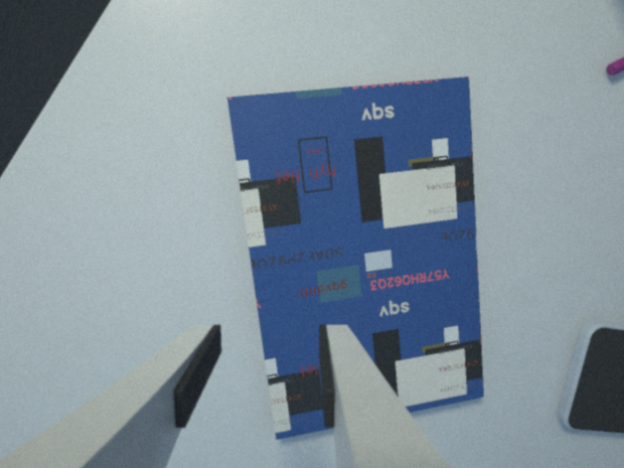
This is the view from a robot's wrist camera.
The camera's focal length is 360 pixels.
point column 511, row 255 distance from the book @ column 363, row 237	10.0cm
point column 64, row 4/the book @ column 363, row 237 closer to camera	The book @ column 363, row 237
point column 382, row 67 depth (from camera)	20.1cm
point column 441, row 249 depth value	21.1cm
